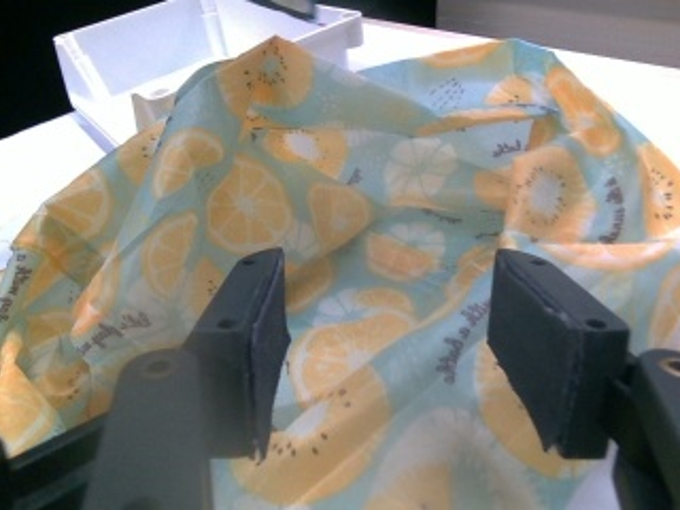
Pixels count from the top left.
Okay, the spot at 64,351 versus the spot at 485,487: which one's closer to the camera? spot at 485,487
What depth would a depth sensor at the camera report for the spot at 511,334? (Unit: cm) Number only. 9.3
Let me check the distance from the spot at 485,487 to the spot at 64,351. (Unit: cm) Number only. 16.5
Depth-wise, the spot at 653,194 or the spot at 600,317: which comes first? spot at 600,317
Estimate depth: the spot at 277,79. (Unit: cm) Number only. 20.1
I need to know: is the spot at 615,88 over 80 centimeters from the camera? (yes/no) No
